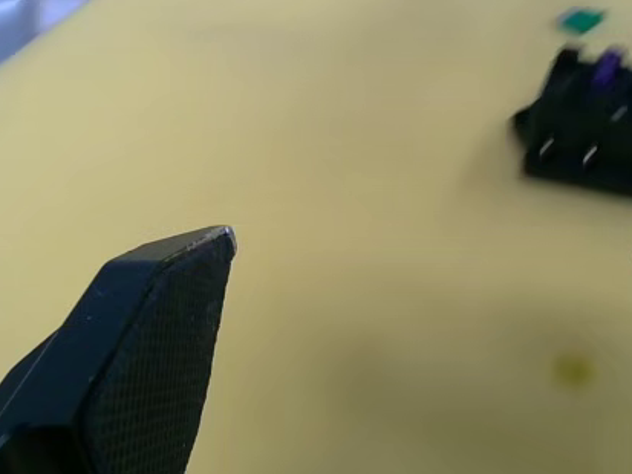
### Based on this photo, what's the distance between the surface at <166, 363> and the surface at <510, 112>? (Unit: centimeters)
approx. 19.7 cm

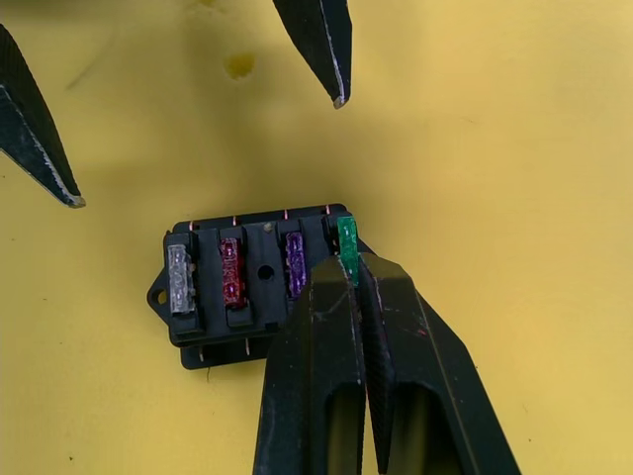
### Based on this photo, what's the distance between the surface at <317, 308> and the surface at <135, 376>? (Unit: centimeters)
approx. 9.0 cm

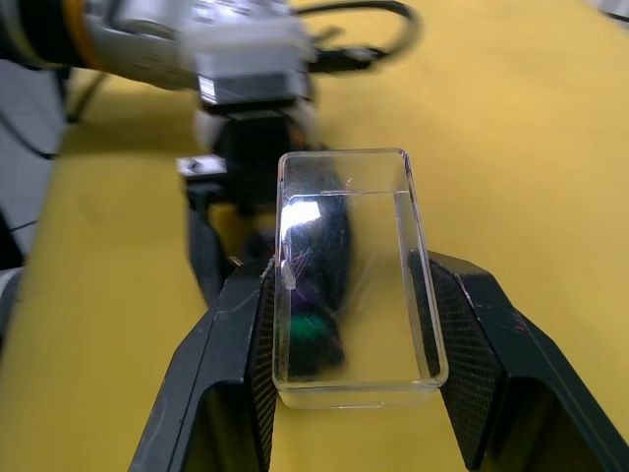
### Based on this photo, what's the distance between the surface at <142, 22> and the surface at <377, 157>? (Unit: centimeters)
approx. 18.1 cm

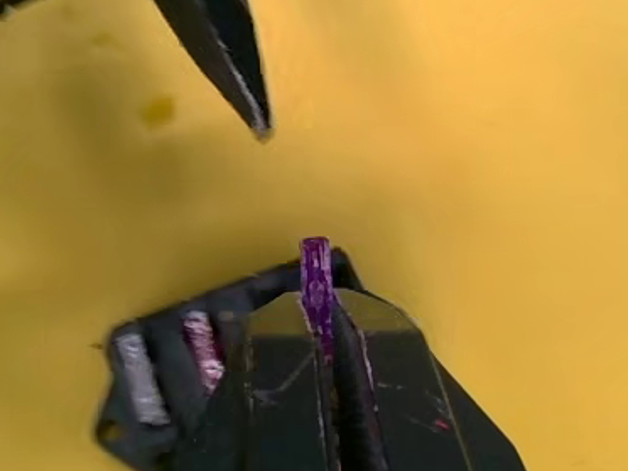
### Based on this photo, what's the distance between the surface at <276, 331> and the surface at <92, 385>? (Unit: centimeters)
approx. 10.3 cm

